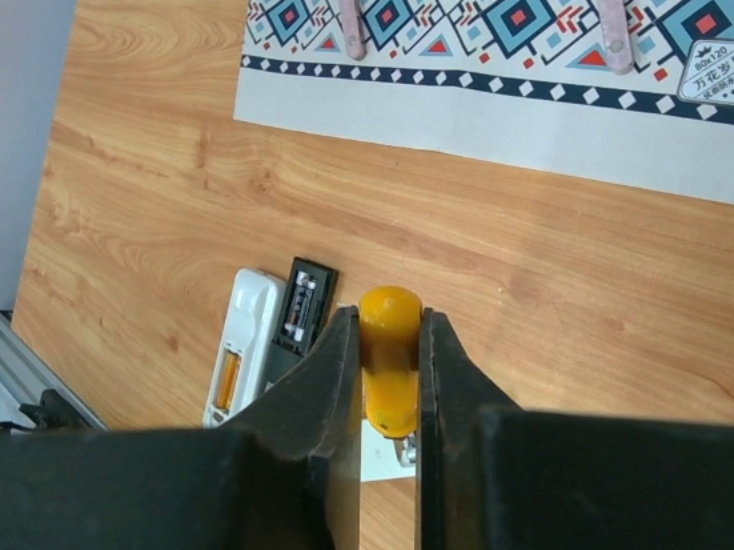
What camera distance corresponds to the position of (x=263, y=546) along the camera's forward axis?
0.049 m

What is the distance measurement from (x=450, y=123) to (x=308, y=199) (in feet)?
0.409

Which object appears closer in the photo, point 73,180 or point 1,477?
point 1,477

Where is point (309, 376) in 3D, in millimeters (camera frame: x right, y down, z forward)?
(-10, 17, 99)

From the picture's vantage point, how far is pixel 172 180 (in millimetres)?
522

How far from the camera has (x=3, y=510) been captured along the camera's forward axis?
3.3 centimetres

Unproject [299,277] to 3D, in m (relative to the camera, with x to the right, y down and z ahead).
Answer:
(-0.046, 0.001, 0.395)

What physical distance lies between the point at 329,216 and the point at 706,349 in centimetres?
24.1

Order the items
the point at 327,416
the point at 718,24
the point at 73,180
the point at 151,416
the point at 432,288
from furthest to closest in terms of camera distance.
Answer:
the point at 73,180 > the point at 151,416 > the point at 432,288 > the point at 718,24 > the point at 327,416

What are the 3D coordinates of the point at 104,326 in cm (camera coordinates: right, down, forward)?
(-26.4, 5.2, 58.5)

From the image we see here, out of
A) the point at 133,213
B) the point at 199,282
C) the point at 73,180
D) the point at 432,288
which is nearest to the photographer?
the point at 432,288

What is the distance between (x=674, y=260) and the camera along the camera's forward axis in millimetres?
257

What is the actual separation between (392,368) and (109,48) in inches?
24.13

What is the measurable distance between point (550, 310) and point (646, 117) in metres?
0.105

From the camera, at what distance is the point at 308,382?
9.6 centimetres

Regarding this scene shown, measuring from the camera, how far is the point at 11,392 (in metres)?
0.714

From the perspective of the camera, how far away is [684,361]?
0.252m

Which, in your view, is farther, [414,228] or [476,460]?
[414,228]

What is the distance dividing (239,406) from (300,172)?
0.175m

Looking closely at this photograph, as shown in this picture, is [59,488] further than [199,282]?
No

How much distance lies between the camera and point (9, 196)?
0.734 m

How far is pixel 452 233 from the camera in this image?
1.092ft

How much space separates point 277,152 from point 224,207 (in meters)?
0.072
